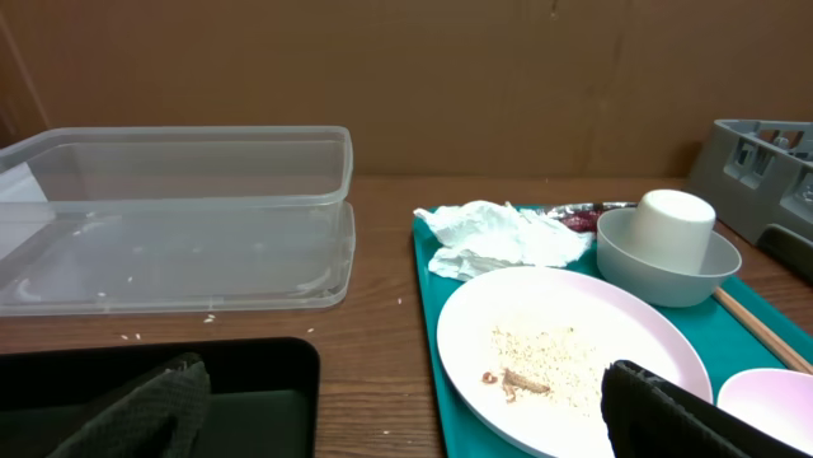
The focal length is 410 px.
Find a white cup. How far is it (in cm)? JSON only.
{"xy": [673, 218], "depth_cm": 34.3}
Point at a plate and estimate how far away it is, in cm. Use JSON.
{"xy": [546, 297], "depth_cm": 35.6}
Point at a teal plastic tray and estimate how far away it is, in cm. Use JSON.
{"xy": [732, 351], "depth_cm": 32.2}
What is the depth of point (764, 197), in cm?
46.2
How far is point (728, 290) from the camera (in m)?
0.38
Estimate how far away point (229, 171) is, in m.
0.48
